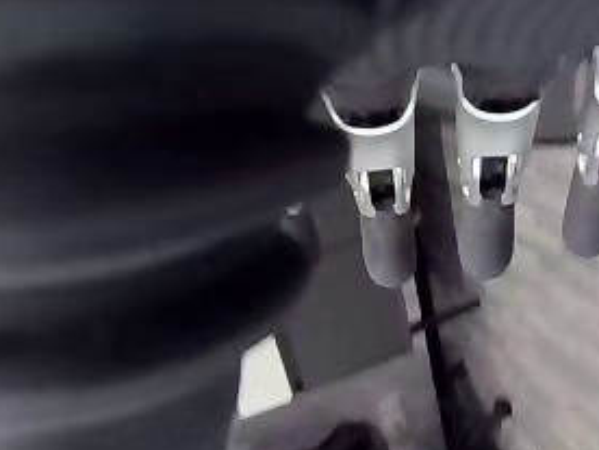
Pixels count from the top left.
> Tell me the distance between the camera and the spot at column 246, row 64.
62 millimeters.
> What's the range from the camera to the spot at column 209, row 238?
65 millimeters.
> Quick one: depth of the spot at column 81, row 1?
52 millimeters.
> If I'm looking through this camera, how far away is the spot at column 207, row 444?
75 millimeters.
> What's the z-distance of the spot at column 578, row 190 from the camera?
158 millimeters.
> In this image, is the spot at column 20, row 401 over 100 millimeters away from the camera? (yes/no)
No.
